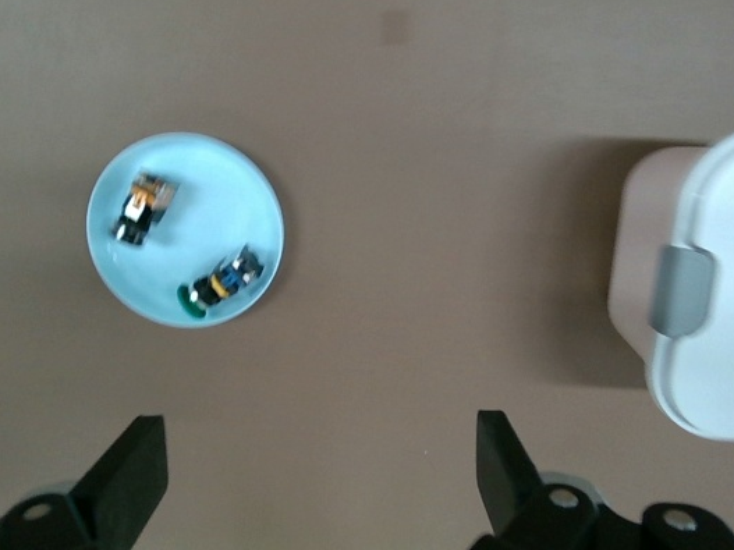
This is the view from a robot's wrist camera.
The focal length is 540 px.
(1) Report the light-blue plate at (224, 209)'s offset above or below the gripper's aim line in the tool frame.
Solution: up: 1.7 in
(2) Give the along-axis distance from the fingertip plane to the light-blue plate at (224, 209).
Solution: around 14.2 in
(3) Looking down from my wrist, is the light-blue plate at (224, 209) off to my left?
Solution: yep
